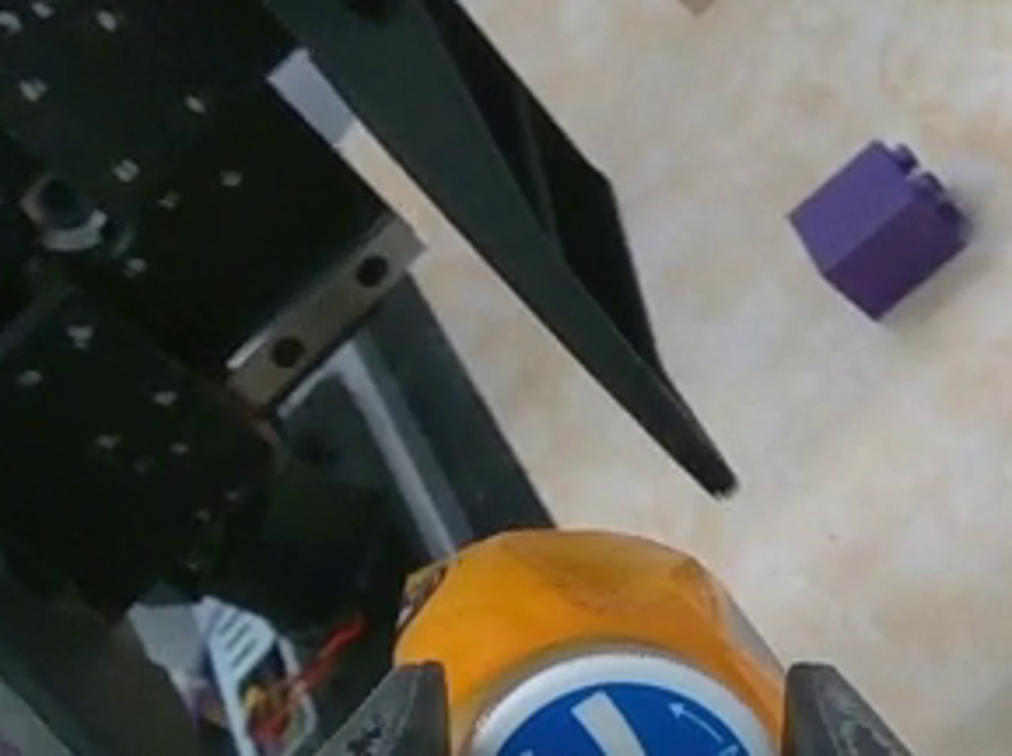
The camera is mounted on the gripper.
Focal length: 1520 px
### Viewed from the camera, which direction does the bottle at column 611, row 677 move if it trades places with the purple cube at column 880, row 222: left or right?
right

### Is the strip of image to the left of the purple cube at column 880, row 222 narrower than the strip to its right?
no

